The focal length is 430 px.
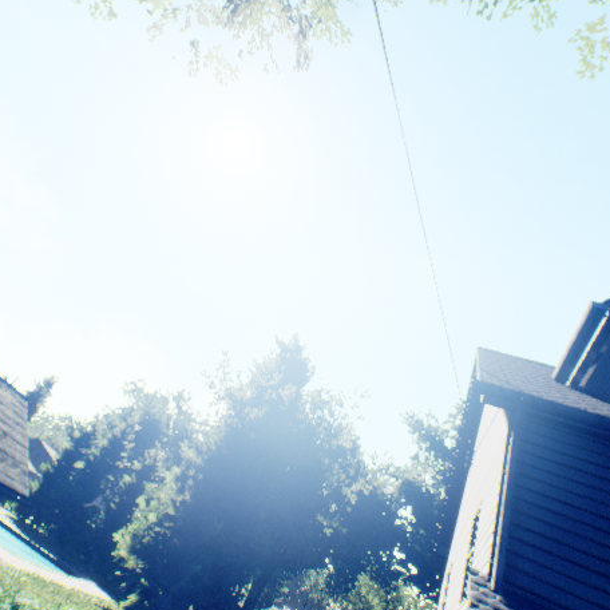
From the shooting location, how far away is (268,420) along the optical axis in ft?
108

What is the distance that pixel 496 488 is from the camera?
21.1 feet

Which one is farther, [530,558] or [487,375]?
[487,375]

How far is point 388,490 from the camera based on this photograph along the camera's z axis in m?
52.5

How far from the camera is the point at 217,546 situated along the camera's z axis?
33.0 metres

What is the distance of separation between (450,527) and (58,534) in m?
48.6

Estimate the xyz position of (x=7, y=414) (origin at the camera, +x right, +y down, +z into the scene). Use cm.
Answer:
(-954, 342, 1367)

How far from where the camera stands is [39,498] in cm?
4676

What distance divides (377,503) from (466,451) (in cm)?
4508

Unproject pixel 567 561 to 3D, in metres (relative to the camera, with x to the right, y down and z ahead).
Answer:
(3.18, 3.07, 5.69)

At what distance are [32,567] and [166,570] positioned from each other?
324 inches

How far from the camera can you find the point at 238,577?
32.8 metres

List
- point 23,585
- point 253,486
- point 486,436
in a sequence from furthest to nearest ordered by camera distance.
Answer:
point 253,486
point 23,585
point 486,436

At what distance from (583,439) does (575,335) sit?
222 centimetres

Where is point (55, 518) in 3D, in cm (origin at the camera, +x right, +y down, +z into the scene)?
(-2575, 2164, 4521)

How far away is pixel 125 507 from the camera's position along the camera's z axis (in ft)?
151

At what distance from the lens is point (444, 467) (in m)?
52.0

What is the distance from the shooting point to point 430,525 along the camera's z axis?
50174 mm

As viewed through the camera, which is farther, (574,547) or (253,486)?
(253,486)

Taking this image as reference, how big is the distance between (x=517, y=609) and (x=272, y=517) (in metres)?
36.9

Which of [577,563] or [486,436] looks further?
[486,436]

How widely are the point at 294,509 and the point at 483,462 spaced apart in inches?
1888

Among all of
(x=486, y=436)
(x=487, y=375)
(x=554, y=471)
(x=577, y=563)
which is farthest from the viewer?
(x=486, y=436)
